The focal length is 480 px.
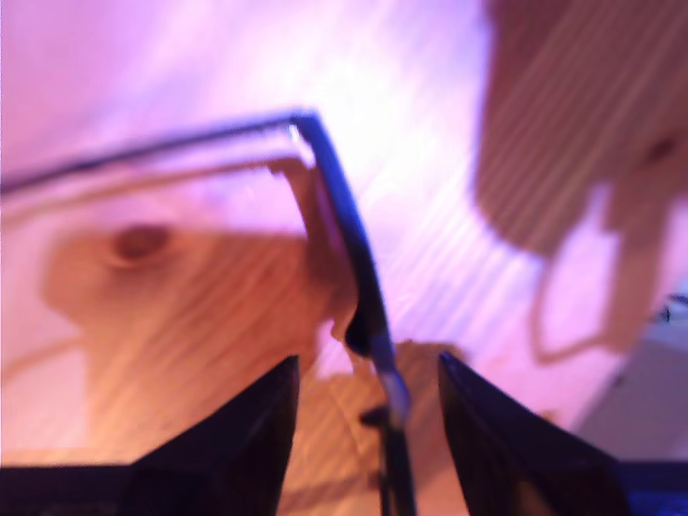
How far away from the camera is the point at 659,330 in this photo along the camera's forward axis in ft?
0.535

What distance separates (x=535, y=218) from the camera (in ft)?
0.503

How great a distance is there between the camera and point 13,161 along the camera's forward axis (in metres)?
0.138

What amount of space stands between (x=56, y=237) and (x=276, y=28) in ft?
0.286

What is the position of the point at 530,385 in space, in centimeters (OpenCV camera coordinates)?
(5.9, 4.0, 16.2)

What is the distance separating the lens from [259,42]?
0.139m

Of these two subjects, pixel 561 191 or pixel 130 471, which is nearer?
pixel 130 471

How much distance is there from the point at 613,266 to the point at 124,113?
156 mm

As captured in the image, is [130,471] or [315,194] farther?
[315,194]

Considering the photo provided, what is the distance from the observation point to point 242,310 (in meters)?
0.149

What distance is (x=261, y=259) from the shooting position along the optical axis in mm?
148

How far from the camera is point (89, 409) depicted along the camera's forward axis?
0.491ft

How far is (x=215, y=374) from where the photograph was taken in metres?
0.152

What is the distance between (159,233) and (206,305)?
1.00 inches

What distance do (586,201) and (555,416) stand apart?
0.236 ft

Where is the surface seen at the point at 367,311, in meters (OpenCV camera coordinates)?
(0.005, 0.015, 0.153)

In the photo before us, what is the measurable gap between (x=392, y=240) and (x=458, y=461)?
66 millimetres

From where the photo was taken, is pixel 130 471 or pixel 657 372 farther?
pixel 657 372

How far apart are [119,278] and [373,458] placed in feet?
0.321

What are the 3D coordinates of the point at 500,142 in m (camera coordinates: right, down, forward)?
(0.045, -0.037, 0.149)

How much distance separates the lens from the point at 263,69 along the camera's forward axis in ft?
0.459
